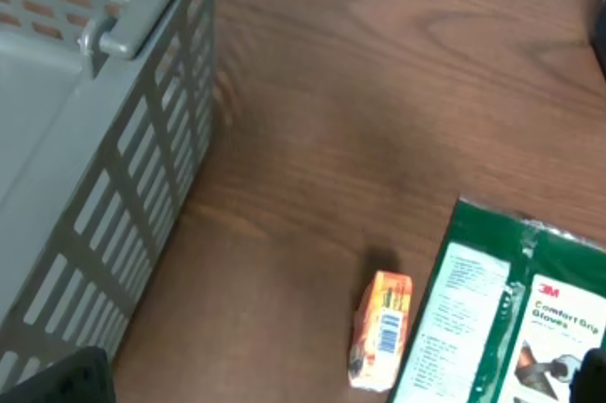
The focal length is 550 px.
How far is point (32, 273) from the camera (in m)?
0.162
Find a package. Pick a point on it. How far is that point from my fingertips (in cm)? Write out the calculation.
Where the fingertips would meet: pixel (331, 377), depth ≈ 9.5 cm
Package: pixel (380, 321), depth ≈ 36.3 cm
Ahead = object depth - fingertip depth = 36.3 - 9.5 = 26.8 cm
Right of the fingertips ≈ 3.0 cm
Down from the fingertips ≈ 5.8 cm
Straight-line distance = √(ahead² + right² + down²) = √(26.8² + 3.0² + 5.8²) = 27.6 cm
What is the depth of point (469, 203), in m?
0.462
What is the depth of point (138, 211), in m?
0.281
